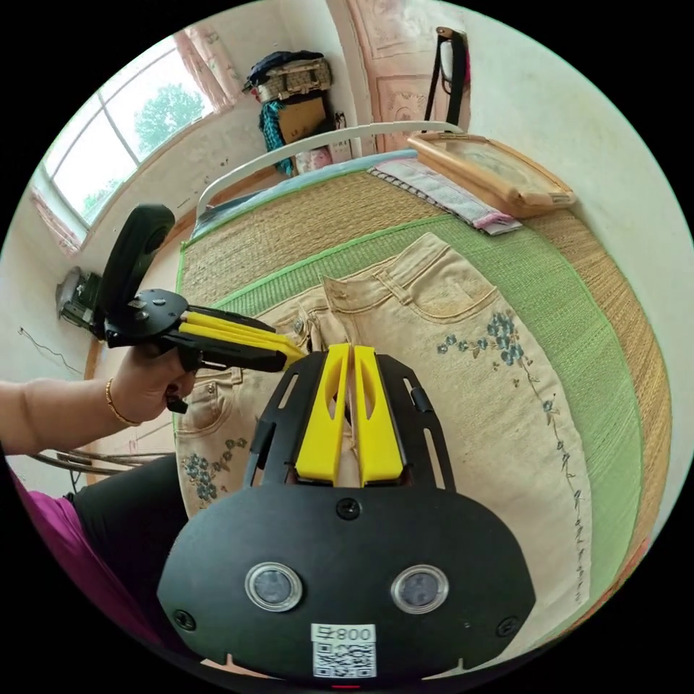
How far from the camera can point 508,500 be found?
0.133 metres

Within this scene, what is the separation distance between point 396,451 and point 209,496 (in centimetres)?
24.4

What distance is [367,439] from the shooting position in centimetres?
7.0

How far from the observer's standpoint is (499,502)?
0.443 feet

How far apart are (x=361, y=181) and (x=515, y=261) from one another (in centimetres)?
34.2

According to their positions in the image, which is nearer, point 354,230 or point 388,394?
point 388,394

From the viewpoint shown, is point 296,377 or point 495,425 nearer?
point 296,377

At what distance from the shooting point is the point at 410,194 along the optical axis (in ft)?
1.018

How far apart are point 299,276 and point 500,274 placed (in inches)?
11.14

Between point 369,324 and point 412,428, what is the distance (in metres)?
0.158

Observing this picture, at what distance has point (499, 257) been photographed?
0.233 meters

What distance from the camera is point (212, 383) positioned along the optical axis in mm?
217

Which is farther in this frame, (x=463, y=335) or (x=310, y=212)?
(x=310, y=212)

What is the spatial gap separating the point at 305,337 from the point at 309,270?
0.113 m

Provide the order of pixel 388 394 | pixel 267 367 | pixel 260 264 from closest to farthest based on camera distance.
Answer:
1. pixel 388 394
2. pixel 267 367
3. pixel 260 264

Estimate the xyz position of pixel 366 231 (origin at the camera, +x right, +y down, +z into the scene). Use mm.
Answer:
(24, -191, 284)

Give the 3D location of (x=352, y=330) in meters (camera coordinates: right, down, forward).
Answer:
(0.001, -0.026, 0.217)

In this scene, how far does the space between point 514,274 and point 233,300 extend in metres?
0.414

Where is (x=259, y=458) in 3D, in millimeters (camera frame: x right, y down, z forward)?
(-33, 37, 63)

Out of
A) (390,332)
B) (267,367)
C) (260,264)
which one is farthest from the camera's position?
(260,264)

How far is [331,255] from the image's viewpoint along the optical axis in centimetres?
27.5

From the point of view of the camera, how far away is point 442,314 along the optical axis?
0.690 feet

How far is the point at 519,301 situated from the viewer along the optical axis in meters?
0.207
